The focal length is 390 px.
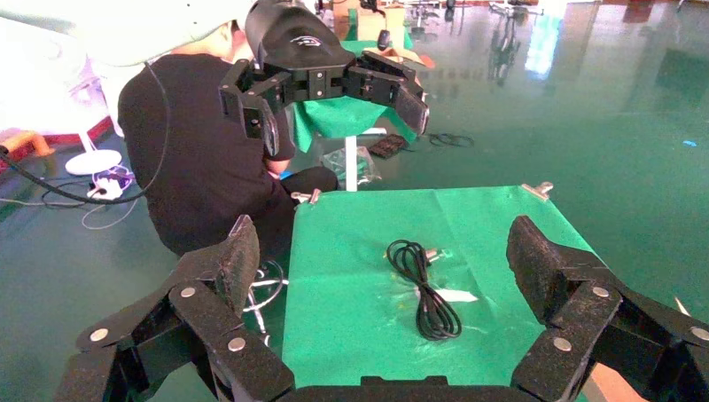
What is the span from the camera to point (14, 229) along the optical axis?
1822 mm

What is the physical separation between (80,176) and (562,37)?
171.10 inches

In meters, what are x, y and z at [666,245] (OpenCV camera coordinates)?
(1.285, 0.183, 1.574)

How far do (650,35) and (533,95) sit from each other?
2.25 meters

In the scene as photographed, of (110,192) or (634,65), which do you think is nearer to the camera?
(110,192)

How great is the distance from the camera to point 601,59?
342.1cm

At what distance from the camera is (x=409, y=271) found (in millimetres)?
692

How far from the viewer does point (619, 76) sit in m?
3.13

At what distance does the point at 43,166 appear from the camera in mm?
2123

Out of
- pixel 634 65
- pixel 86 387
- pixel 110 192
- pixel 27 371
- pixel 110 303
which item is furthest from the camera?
pixel 634 65

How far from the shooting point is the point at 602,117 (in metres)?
2.55

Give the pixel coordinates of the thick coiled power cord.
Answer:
[425,291]

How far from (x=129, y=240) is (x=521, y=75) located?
305.5cm

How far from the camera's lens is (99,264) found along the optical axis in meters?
1.62

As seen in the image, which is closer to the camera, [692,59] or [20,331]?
[20,331]

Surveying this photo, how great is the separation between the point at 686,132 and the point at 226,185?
2.80 metres

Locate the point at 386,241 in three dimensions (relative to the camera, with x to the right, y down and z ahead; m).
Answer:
(0.064, 0.082, 0.774)

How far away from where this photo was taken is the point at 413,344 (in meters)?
0.58
